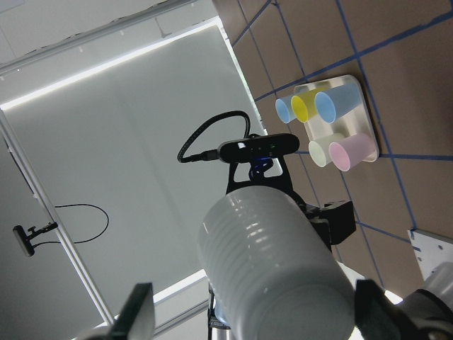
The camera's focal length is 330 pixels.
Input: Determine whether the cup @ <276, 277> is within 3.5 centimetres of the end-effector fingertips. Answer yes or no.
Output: Yes.
